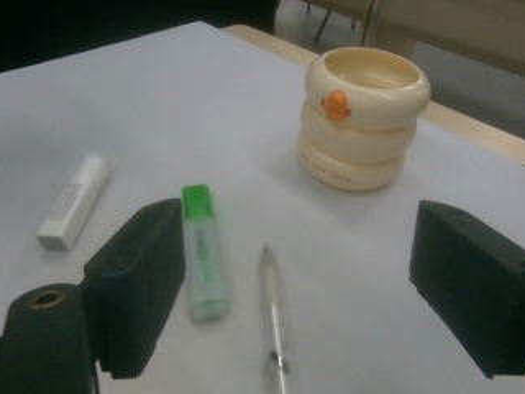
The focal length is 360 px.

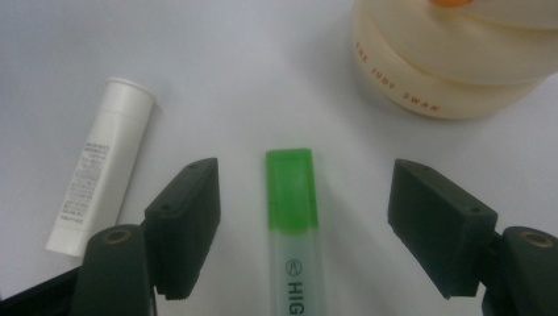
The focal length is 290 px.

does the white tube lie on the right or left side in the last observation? Left
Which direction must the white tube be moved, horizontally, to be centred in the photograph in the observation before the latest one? Right
